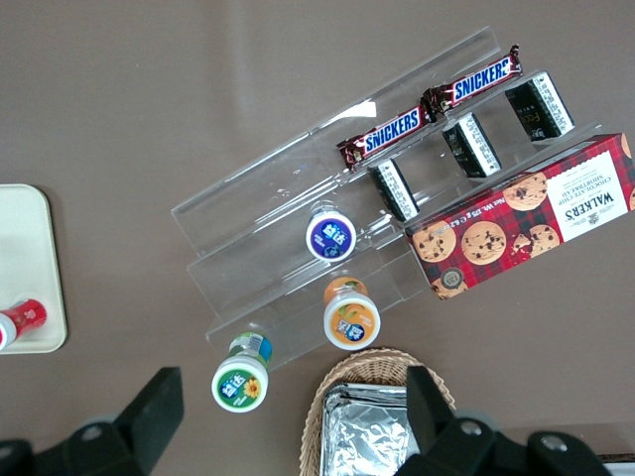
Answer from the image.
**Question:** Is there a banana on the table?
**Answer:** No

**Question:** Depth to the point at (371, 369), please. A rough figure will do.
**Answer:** approximately 24 inches

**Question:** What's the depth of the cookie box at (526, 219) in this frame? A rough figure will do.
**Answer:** approximately 15 inches

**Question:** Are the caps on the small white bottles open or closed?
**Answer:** Closed

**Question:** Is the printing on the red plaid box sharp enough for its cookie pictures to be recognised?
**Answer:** Yes, clearly recognisable

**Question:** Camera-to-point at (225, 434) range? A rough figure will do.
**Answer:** approximately 25 inches

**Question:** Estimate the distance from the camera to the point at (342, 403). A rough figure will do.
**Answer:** approximately 22 inches

